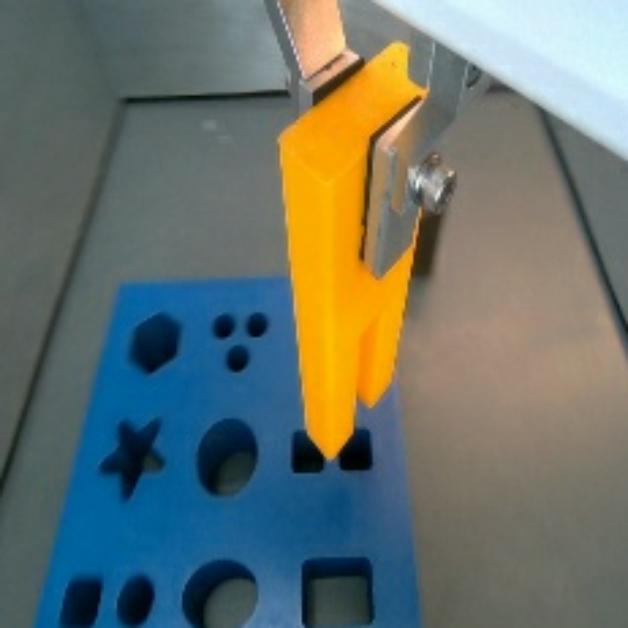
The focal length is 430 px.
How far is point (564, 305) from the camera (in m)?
0.405
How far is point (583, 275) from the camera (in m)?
0.421
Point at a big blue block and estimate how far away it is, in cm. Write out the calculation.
Location: (194, 379)
Endpoints: (77, 464), (403, 464)
Apparent size = 403 - 77 = 326 px
True size: about 22.5 cm
Distance = focal length * true size / apparent size = 430 * 22.5 / 326 = 29.7 cm
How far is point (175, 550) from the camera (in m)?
0.268
